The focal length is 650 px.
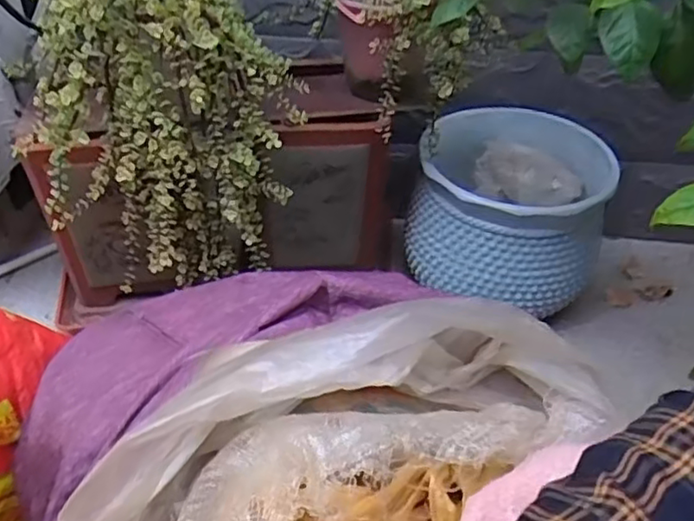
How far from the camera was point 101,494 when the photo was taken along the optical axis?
0.423 m

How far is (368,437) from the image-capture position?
0.458 m

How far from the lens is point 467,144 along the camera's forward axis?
116.1 centimetres

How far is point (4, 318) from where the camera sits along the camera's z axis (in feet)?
2.449

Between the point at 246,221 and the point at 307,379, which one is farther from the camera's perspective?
the point at 246,221

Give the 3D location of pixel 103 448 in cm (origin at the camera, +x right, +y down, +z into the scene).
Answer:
(-20.7, 16.0, 54.5)

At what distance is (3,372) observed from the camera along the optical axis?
71.1 centimetres

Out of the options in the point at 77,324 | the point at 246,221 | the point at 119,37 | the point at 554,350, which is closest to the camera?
the point at 554,350

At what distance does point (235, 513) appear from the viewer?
412 millimetres

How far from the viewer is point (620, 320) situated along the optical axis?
1.172m

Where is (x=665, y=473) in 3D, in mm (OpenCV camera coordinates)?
(140, 94, 292)

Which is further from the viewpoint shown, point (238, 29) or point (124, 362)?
point (238, 29)

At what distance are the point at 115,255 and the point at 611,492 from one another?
86.8 centimetres

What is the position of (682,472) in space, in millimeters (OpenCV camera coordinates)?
(147, 93, 292)

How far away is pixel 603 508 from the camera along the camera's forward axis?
0.274 metres

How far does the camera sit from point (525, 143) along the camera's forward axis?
3.787 feet

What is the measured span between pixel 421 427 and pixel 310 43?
826 millimetres

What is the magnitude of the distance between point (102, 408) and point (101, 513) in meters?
0.160

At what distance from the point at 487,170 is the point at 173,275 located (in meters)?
0.571

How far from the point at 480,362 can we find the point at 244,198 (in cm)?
47.0

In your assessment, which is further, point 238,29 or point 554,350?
point 238,29

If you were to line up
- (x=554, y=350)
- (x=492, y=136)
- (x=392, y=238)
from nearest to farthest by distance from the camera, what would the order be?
(x=554, y=350) → (x=492, y=136) → (x=392, y=238)

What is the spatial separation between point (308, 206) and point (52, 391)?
0.503 m
